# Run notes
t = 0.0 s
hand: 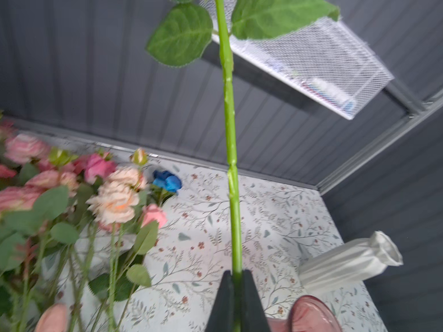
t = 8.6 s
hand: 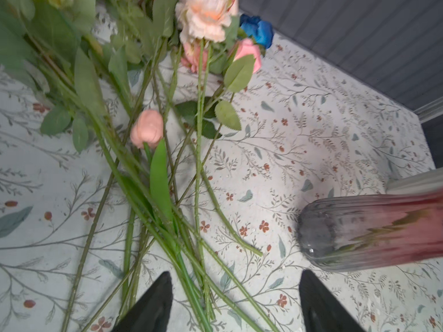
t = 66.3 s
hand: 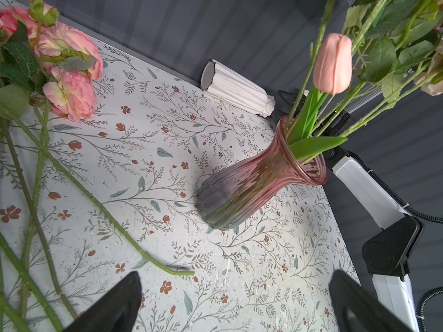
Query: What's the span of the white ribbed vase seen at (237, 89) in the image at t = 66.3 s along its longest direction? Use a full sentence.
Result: The maximum extent of the white ribbed vase seen at (237, 89) in the image at t = 66.3 s is roughly 9.8 in.
